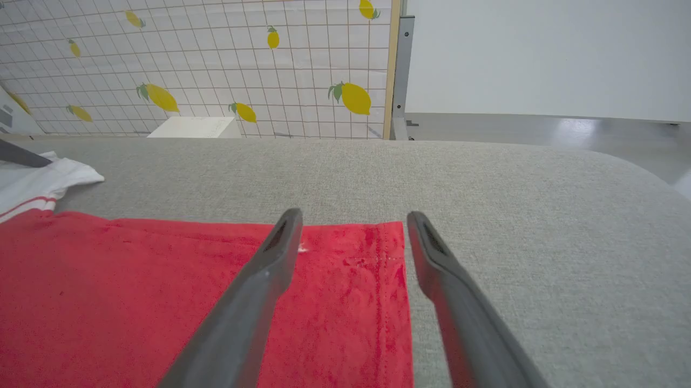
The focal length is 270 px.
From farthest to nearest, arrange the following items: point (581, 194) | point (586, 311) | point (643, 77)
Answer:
point (643, 77)
point (581, 194)
point (586, 311)

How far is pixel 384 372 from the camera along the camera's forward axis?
124 mm

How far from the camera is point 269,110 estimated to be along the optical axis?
2.607 ft

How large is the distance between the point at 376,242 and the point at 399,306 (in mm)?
44

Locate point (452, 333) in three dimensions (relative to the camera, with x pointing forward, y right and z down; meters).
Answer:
(0.067, 0.026, 0.035)

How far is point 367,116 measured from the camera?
2.548ft

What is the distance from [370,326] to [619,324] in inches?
5.47

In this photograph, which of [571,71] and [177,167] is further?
[571,71]

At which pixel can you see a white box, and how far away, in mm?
(194, 127), 787 mm

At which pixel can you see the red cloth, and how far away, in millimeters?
(135, 296), 153 millimeters

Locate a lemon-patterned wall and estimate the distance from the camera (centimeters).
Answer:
[216, 65], 72.1 centimeters

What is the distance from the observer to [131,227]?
7.45 inches

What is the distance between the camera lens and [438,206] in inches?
8.36

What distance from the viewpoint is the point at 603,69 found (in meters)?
0.777

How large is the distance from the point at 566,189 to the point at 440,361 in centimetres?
19.8

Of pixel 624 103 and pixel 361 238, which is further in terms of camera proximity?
pixel 624 103

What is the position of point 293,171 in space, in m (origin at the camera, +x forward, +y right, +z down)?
(0.254, -0.050, -0.021)

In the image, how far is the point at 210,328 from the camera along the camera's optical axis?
6.1 centimetres

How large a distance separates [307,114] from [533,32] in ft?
2.229

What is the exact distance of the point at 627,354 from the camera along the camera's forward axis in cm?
13.0
